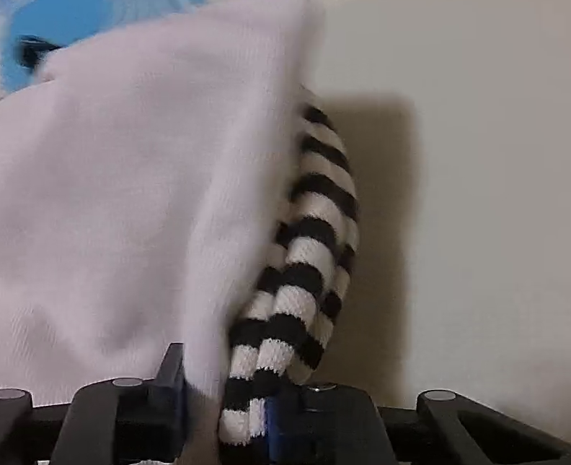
- Euclidean distance the spot at pixel (268, 268) to the spot at pixel (133, 232) (mm): 40
- Euclidean distance the spot at pixel (232, 180) to the spot at pixel (272, 50) (mm): 42
- Euclidean distance the spot at pixel (297, 316) to the spot at pixel (279, 257) (mm): 17
- the spot at pixel (297, 316) depth (from camera) (mm): 127
- the spot at pixel (279, 257) camera depth (mm): 136
- the spot at pixel (133, 232) distance from lens (mm): 145
- depth reading for the spot at pixel (268, 268) (mm): 135
